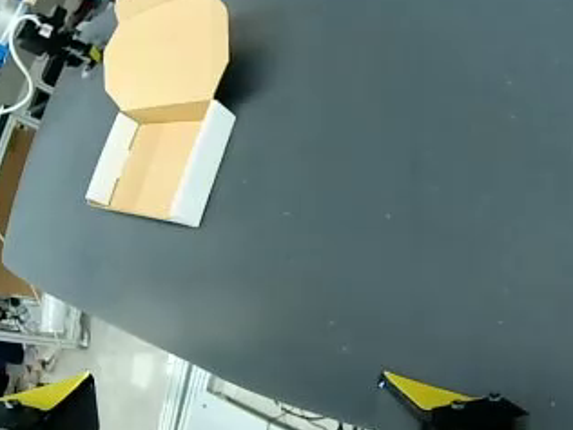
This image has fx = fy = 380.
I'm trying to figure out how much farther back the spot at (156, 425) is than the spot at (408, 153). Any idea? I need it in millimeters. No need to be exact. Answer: 928
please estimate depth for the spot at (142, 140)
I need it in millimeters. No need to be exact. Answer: 520
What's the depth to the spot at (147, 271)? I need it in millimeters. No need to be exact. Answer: 433
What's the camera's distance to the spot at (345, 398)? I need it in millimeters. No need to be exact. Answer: 281
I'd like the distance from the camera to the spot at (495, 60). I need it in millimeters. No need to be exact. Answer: 301
